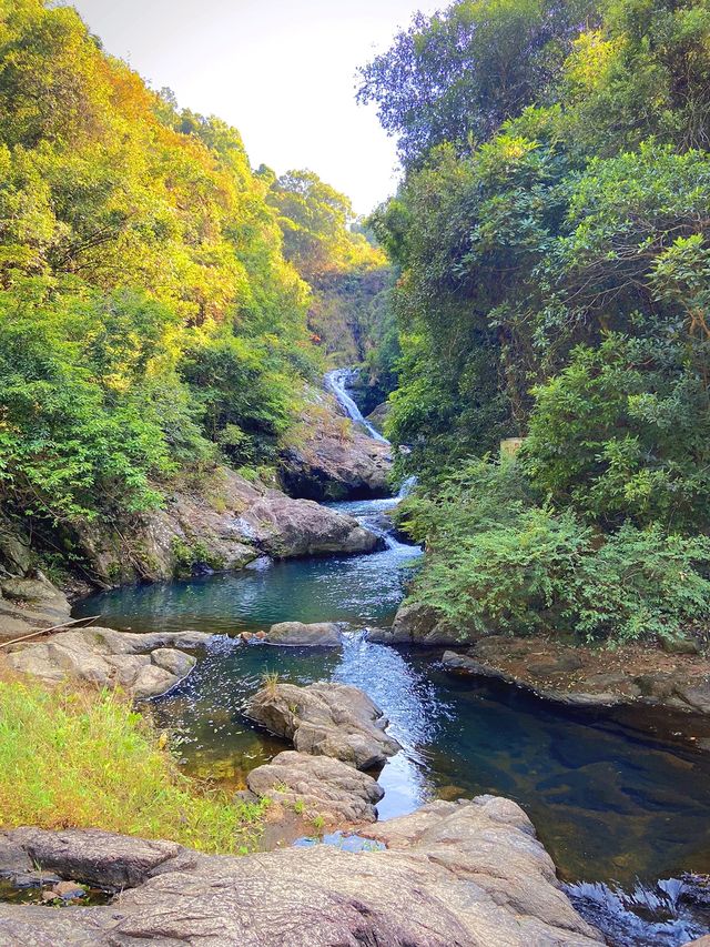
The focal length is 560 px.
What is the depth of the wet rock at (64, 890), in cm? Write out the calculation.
Edge pixels: (42, 891), (86, 891)
Actual size ≈ 25.6 cm
Apparent size = 86 − 42 = 44 px
Distance from the camera = focal length × actual size ÷ apparent size = 560 × 25.6 ÷ 44 = 325.8 cm
